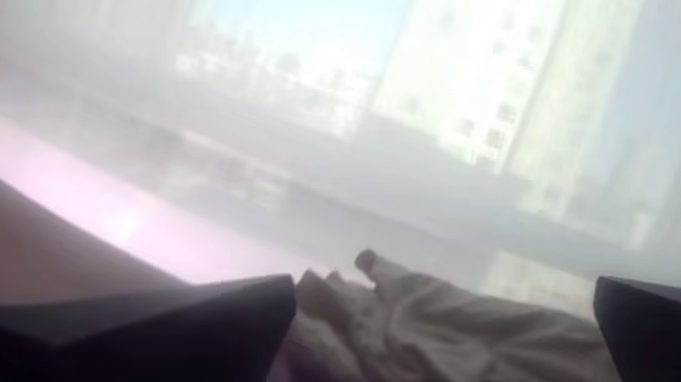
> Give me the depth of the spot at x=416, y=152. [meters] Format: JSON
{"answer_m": 0.631}
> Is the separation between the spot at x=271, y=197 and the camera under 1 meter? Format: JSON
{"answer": true}
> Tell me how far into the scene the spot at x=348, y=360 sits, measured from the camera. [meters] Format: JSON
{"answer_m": 0.284}
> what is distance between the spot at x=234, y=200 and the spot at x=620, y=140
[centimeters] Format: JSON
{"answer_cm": 54.7}
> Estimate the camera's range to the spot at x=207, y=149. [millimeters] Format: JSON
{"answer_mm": 663}
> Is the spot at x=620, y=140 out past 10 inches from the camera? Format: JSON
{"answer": true}
